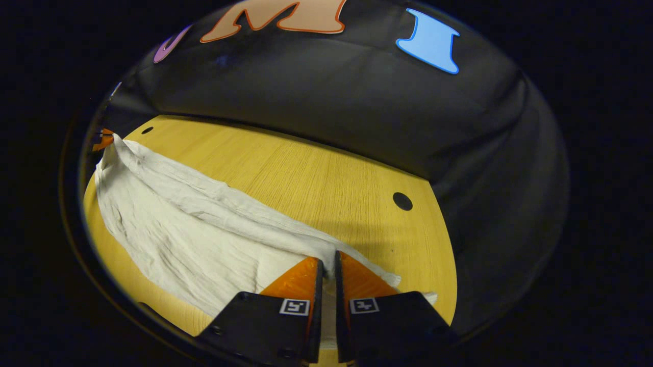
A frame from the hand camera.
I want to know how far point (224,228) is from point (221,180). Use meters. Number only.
0.111
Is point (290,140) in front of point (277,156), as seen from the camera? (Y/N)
N
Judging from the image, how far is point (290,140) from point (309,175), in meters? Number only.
0.146
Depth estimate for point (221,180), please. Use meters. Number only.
0.246
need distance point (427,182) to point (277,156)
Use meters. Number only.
0.442
